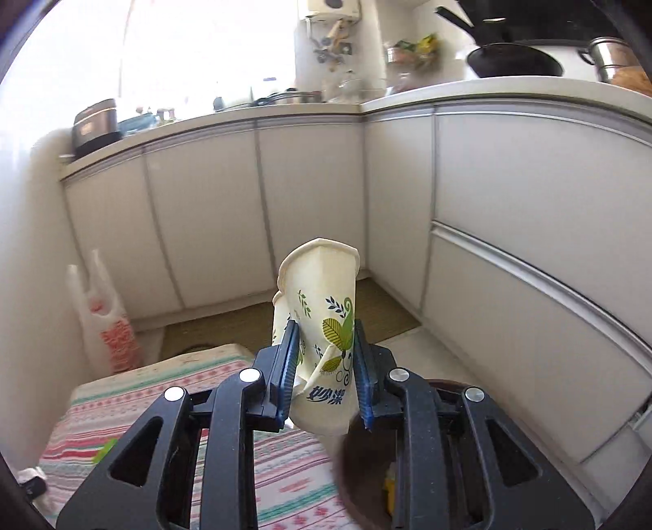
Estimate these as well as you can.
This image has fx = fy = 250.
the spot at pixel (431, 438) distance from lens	49 millimetres
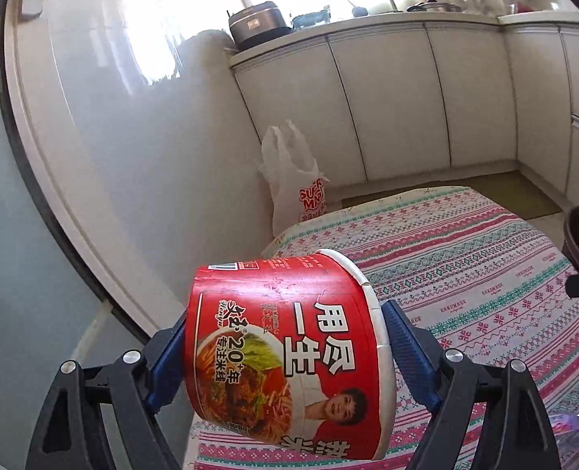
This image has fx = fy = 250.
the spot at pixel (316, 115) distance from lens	927 millimetres
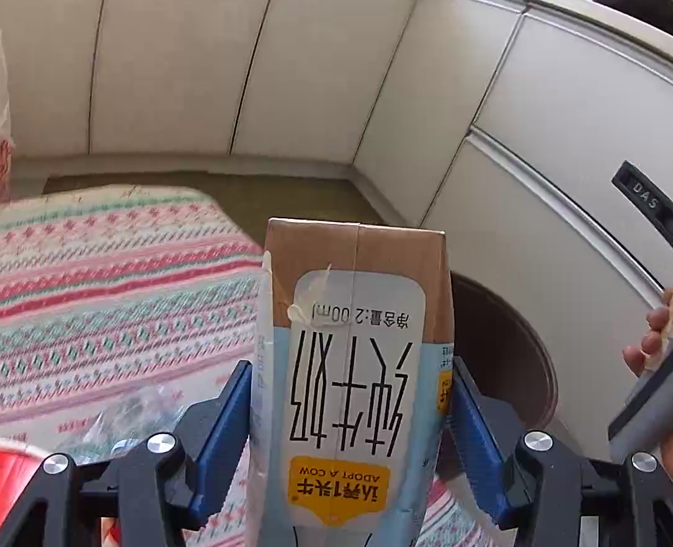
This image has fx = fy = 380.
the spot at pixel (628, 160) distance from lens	482 millimetres
